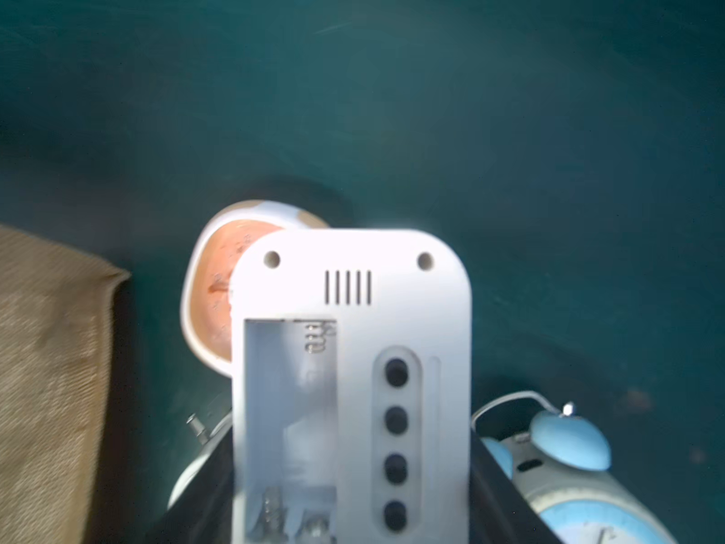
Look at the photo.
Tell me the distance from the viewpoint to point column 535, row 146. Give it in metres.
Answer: Roughly 0.211 m from the viewpoint.
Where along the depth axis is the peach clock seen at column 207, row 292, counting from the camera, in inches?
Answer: About 6.9 in.
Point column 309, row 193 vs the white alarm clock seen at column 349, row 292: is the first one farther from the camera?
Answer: yes
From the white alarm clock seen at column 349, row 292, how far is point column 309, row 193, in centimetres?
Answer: I'd say 16.0 cm.
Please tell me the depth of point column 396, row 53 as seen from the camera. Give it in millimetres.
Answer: Point column 396, row 53 sits about 219 mm away.
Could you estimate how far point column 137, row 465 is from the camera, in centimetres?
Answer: Depth: 20.9 cm.
